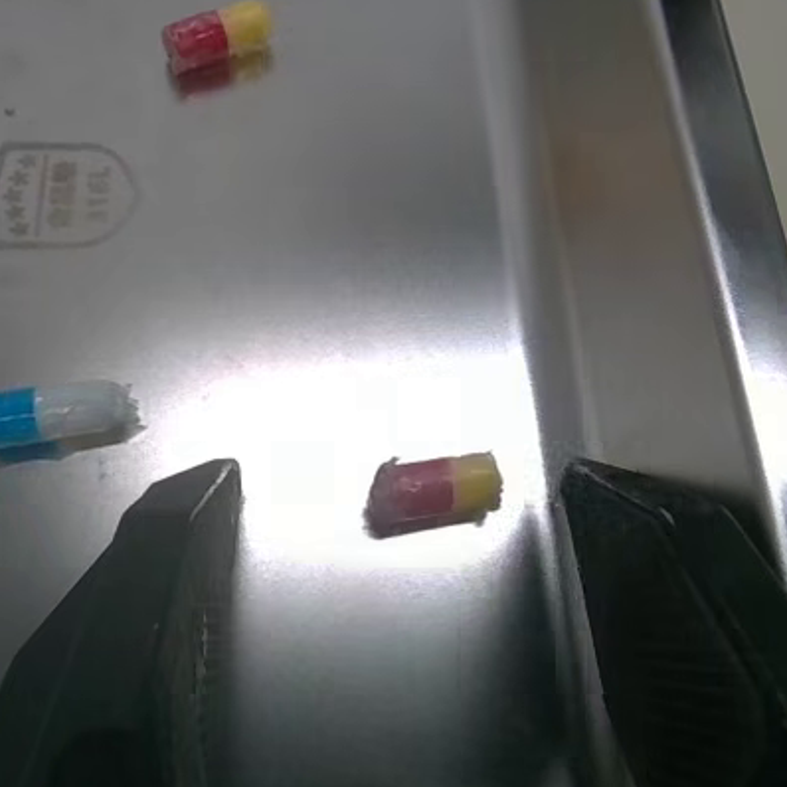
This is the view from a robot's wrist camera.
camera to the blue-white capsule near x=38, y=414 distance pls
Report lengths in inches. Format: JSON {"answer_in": 3.9}
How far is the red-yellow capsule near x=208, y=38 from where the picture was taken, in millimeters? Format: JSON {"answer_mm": 124}
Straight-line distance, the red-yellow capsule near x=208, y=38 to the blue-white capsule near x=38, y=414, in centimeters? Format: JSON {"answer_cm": 6.7}
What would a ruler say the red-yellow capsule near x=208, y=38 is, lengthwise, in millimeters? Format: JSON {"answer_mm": 18}
